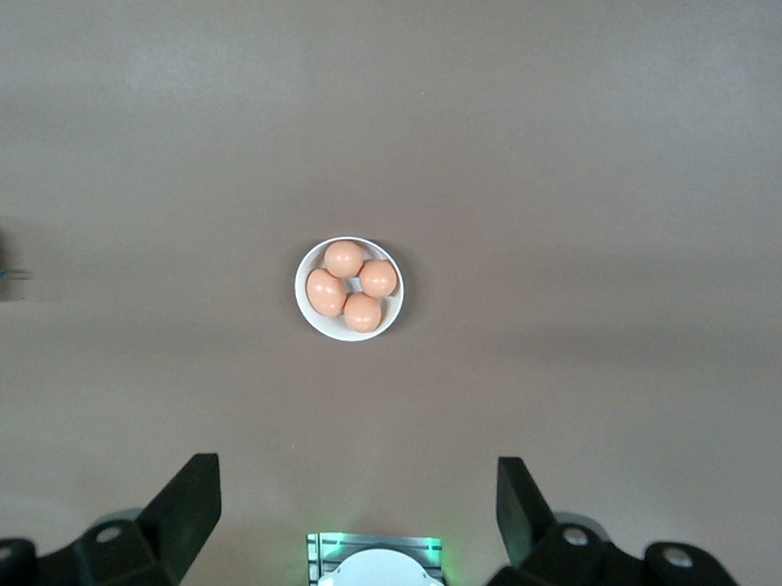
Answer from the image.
Query: What advance is still needed to bring the fingertips level with the brown egg @ [362, 308] in inches? Round it.
Result: 14
Query: hand lined up w/ the brown egg @ [362, 308] to within 0.3 inches?
Result: No
Query: Measure the gap from the fingertips to the bowl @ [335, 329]. Measure in inches. Round it.
Result: 15
